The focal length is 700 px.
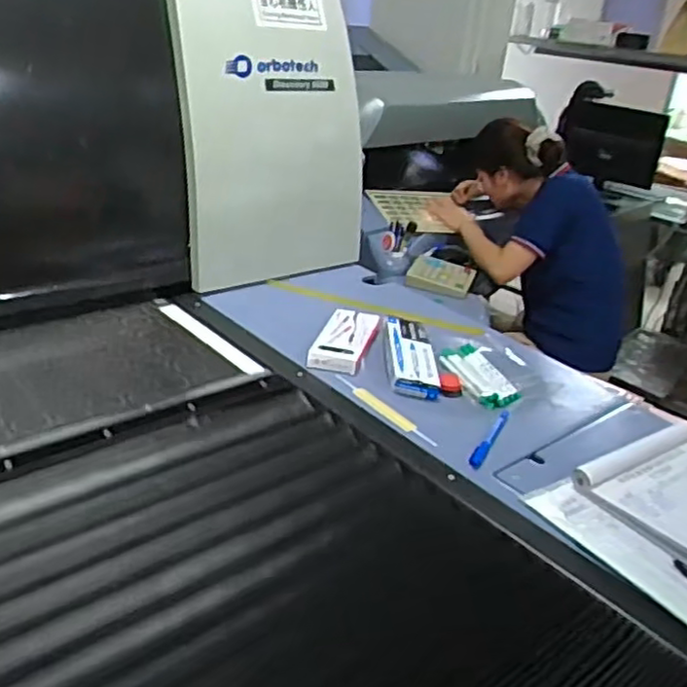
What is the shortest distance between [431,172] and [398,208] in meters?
0.300

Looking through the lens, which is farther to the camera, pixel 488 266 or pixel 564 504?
pixel 488 266

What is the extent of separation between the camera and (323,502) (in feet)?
2.445

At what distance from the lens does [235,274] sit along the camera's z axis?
52.90 inches

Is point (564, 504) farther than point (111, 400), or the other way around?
point (111, 400)

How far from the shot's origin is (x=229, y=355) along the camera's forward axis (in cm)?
102.0

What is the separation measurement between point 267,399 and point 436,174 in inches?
66.91

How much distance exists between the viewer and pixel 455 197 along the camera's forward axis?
7.522 ft

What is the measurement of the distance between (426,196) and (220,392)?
1.691 meters

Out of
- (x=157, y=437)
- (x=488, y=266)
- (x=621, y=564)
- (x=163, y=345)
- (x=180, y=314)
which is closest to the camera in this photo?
(x=621, y=564)

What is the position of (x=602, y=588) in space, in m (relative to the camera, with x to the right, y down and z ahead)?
(0.244, 0.230, 0.658)

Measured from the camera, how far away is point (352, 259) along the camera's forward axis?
1.382m

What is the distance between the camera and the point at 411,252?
2.006 meters

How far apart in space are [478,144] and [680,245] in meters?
0.934

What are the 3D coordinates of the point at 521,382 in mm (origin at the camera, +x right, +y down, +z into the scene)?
(256, 57, 1008)

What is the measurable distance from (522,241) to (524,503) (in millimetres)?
1302

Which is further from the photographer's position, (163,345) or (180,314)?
(180,314)

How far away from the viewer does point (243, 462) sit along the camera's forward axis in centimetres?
77.9

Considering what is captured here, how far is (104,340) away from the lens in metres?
1.017

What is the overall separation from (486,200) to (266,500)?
5.434 feet

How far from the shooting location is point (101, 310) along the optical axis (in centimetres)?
110.0

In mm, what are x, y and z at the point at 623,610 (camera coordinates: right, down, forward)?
(250, 239, 625)

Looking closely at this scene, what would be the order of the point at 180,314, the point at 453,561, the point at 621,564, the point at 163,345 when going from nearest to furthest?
the point at 621,564 → the point at 453,561 → the point at 163,345 → the point at 180,314
